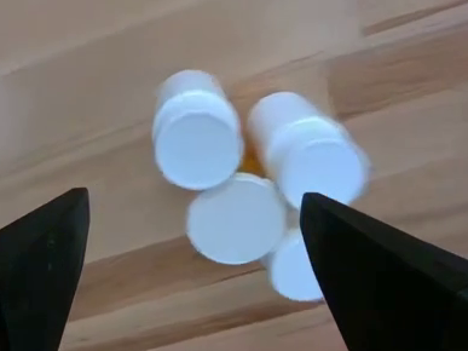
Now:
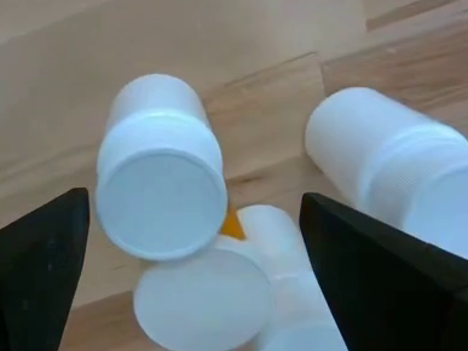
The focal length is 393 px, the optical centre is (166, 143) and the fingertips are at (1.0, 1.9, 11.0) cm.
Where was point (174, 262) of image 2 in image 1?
[212, 190]
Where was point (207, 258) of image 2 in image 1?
[233, 187]
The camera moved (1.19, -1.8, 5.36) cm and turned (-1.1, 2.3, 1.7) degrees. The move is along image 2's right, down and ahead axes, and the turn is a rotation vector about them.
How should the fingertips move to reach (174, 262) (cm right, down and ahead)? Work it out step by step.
Same point in image 1: (212, 190)
Lens distortion: small
Corrected for the turn = (212, 190) rotated by (1.1, -2.3, -1.7) degrees = (197, 181)
Shift in y = 181 − 262 = -81 px
Pixels from centre = 181 − 143 = 38 px
Depth = (focal length × move down − pixels from centre × move ahead) ÷ shift = (393 × (-1.8) − 38 × 5.36) ÷ (-81) = (-707.4 − 203.68) ÷ (-81) = -911.08 ÷ (-81) = 11.2 cm
Right of the camera = (x − centre x) × depth ÷ focal length = (174 − 166) × 11.2 ÷ 393 = 0.2 cm
Down from the camera = (y − centre y) × depth ÷ focal length = (262 − 143) × 11.2 ÷ 393 = 3.4 cm
From the fingertips = (right, down, depth) − fingertips = (0.2, 3.4, 11.2) − (1.0, 1.9, 11.0) = (-0.8, 1.5, 0.2) cm
Between the fingers? maybe
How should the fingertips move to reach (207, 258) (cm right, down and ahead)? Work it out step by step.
Same point in image 1: (233, 187)
Lens distortion: small
Corrected for the turn = (233, 187) rotated by (1.1, -2.3, -1.7) degrees = (218, 177)
Shift in y = 177 − 258 = -81 px
Pixels from centre = 177 − 143 = 34 px
Depth = (focal length × move down − pixels from centre × move ahead) ÷ shift = (393 × (-1.8) − 34 × 5.36) ÷ (-81) = (-707.4 − 182.24) ÷ (-81) = -889.64 ÷ (-81) = 11.0 cm
Right of the camera = (x − centre x) × depth ÷ focal length = (207 − 166) × 11.0 ÷ 393 = 1.1 cm
Down from the camera = (y − centre y) × depth ÷ focal length = (258 − 143) × 11.0 ÷ 393 = 3.2 cm
From the fingertips = (right, down, depth) − fingertips = (1.1, 3.2, 11.0) − (1.0, 1.9, 11.0) = (0.1, 1.3, 0.0) cm
Between the fingers? maybe
